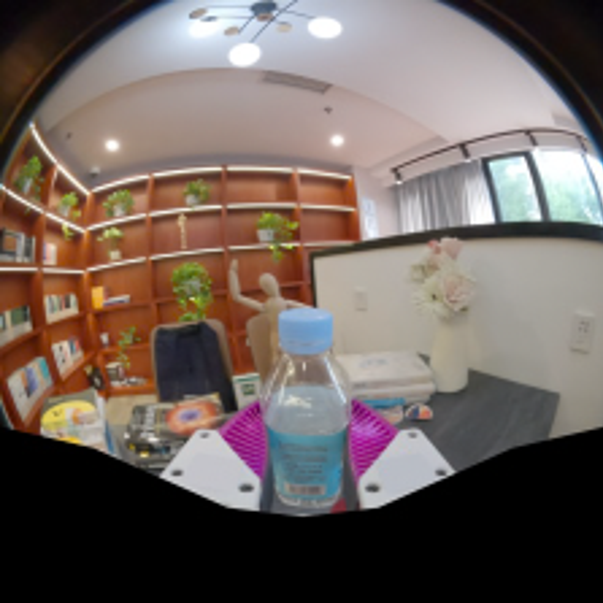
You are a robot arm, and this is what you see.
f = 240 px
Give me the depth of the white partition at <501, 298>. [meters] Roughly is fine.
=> 0.5m
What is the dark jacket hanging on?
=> The dark jacket is hanging on the back of a chair.
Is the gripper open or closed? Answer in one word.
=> Open
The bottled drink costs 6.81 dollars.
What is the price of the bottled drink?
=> 6.81 dollars
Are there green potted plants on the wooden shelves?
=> Yes, there are several green potted plants on the shelves.
